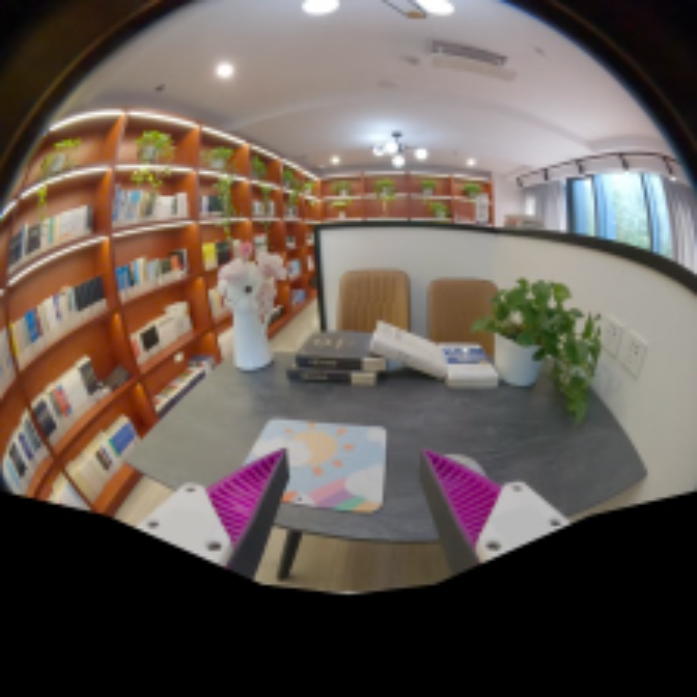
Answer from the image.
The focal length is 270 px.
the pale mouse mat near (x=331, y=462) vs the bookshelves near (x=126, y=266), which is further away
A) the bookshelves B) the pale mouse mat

A) the bookshelves

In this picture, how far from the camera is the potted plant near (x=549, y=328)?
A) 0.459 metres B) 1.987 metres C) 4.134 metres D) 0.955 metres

A) 0.459 metres

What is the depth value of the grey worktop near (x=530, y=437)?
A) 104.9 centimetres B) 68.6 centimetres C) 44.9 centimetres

C) 44.9 centimetres

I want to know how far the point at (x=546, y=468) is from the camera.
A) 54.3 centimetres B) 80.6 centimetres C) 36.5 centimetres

C) 36.5 centimetres

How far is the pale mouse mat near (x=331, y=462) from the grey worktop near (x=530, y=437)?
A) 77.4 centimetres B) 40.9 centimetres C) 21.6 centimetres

B) 40.9 centimetres

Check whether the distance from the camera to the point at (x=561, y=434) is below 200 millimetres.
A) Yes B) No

B) No

